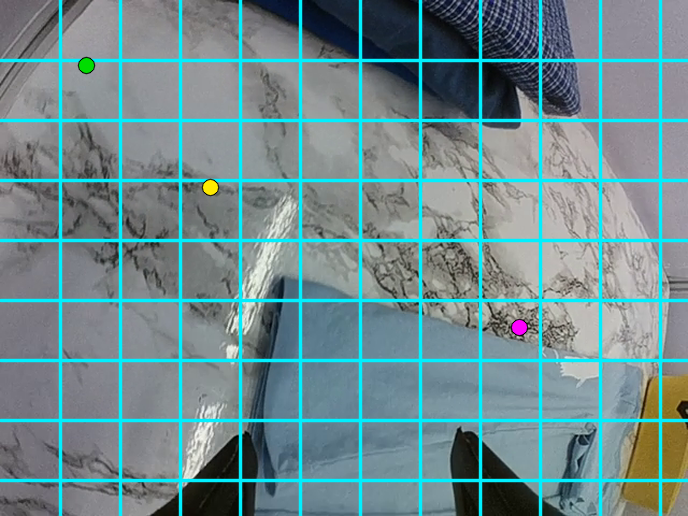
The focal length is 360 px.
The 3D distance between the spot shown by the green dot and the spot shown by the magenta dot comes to 358 millimeters.
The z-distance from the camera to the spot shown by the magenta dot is 289 millimeters.
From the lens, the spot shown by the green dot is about 133 millimeters away.
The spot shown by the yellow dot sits 169 millimeters from the camera.
